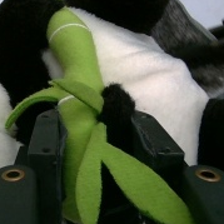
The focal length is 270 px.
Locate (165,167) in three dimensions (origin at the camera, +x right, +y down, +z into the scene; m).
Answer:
(0.016, 0.016, 0.084)

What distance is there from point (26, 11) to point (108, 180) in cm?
9.7

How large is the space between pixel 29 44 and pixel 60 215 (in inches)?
3.87

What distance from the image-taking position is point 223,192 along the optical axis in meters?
0.07

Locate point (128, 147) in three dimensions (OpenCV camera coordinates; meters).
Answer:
(0.006, 0.014, 0.111)

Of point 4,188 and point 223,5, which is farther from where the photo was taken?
point 223,5

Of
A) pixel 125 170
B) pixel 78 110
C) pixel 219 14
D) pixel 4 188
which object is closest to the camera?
pixel 4 188

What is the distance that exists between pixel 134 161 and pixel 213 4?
45.8 centimetres

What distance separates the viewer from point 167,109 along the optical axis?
0.453 ft

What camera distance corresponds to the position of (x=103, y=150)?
9.0 centimetres

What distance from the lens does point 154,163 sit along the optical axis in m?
0.09

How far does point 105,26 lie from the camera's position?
0.541 feet

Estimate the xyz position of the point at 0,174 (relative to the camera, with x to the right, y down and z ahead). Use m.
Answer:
(-0.030, 0.017, 0.069)

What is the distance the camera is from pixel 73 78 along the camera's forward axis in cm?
11.5

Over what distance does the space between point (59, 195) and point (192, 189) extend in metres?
0.04

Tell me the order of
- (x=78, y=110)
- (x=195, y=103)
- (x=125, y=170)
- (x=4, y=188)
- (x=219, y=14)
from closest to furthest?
1. (x=4, y=188)
2. (x=125, y=170)
3. (x=78, y=110)
4. (x=195, y=103)
5. (x=219, y=14)

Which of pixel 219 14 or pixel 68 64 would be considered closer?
pixel 68 64

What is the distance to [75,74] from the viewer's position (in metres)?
0.12

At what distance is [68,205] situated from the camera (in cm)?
9.0

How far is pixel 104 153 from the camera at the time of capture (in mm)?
89

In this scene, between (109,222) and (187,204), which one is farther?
(109,222)

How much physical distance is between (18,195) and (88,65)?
0.07 meters

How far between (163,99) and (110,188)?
0.197 ft
